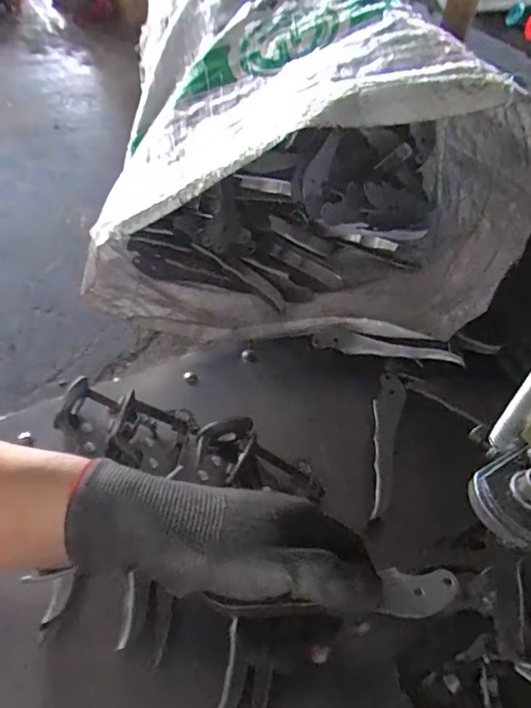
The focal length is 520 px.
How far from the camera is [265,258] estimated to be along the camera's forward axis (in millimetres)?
479

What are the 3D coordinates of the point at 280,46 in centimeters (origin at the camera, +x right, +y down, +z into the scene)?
(1.2, -24.6, 40.7)

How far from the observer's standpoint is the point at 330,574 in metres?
0.255

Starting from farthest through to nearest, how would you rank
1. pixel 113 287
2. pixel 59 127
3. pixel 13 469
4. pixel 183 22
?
1. pixel 59 127
2. pixel 183 22
3. pixel 113 287
4. pixel 13 469

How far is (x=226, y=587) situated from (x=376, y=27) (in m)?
0.374

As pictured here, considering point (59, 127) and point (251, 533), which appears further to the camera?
point (59, 127)

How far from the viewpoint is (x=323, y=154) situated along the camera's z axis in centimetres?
43.3

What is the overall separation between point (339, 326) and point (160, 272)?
174 mm

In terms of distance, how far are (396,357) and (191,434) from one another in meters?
0.186

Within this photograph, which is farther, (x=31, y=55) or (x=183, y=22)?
(x=31, y=55)

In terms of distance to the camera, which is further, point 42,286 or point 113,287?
point 42,286

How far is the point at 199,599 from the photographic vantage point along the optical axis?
39.2 cm

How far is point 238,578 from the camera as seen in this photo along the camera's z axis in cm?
24.7

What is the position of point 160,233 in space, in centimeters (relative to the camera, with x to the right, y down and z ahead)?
(-9.8, -11.4, 48.5)

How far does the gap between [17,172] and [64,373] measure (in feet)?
1.192

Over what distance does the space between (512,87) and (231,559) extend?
0.982ft

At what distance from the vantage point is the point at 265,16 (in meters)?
0.424

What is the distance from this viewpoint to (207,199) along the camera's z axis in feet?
1.337

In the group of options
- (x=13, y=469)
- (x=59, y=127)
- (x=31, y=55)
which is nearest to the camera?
(x=13, y=469)

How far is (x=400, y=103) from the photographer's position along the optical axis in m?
0.302

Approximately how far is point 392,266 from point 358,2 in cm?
22.3

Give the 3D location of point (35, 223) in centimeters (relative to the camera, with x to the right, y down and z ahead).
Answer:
(-26.8, -15.3, 60.0)

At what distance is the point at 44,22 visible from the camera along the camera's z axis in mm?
1140
